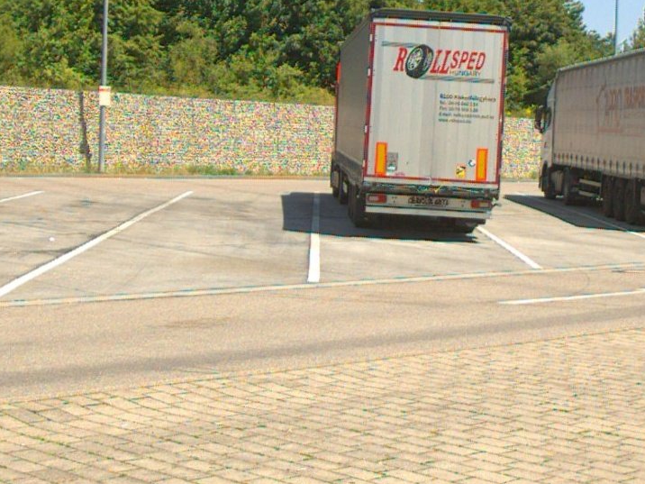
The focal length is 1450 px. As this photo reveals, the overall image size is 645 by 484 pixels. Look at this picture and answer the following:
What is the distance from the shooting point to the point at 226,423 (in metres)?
7.75

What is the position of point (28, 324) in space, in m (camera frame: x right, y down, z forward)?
(-2.69, 0.72, 13.40)

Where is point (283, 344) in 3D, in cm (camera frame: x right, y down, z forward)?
(-32, 80, 1198)

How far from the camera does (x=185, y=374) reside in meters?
10.1

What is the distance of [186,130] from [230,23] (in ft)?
21.8

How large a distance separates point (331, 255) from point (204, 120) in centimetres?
2991

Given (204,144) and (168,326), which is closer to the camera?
(168,326)

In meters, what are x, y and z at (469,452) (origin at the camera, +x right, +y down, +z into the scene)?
(0.72, 0.98, 7.21)

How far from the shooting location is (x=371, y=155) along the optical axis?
26763mm

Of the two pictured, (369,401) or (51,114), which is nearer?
(369,401)

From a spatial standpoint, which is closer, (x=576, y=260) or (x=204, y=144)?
(x=576, y=260)

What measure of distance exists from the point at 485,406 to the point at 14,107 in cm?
3979

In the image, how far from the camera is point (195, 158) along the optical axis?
2023 inches

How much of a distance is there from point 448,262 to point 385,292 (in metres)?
5.18

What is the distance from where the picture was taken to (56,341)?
40.2ft

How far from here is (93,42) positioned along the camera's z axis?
2027 inches

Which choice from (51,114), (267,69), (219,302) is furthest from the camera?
(267,69)

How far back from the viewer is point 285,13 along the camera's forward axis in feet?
196

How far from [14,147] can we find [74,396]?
3918cm

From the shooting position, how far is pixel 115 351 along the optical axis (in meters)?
11.4

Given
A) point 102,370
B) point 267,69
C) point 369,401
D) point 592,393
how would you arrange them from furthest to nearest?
point 267,69 → point 102,370 → point 592,393 → point 369,401

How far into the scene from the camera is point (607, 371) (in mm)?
10051

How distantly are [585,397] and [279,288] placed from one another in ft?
30.3
